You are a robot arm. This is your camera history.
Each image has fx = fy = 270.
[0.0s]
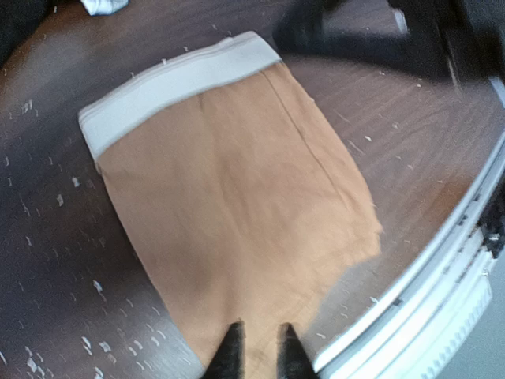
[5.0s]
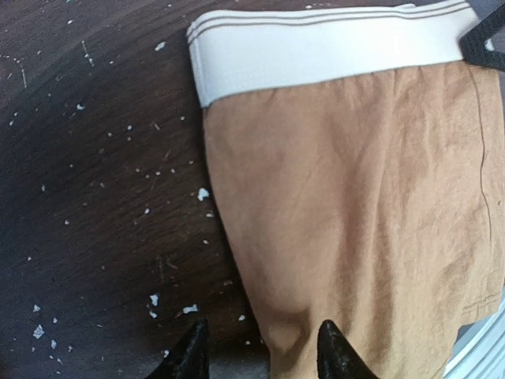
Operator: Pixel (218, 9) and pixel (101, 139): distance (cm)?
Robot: 8.1
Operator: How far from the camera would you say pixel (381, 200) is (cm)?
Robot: 11.8
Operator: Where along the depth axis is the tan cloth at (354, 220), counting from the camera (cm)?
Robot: 11.3
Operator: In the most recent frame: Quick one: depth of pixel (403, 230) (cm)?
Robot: 12.1
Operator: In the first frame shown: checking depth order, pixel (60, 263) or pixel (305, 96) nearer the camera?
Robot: pixel (60, 263)
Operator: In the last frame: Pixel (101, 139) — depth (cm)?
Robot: 9.7
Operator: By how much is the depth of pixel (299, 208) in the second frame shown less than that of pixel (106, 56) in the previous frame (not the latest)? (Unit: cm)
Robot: 6.6
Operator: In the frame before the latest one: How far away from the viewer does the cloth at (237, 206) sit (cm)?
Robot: 19.2
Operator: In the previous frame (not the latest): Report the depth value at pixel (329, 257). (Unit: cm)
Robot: 20.4
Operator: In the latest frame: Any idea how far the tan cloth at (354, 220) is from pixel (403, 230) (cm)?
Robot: 3.2
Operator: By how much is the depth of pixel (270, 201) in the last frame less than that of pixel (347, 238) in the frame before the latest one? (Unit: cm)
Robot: 10.1
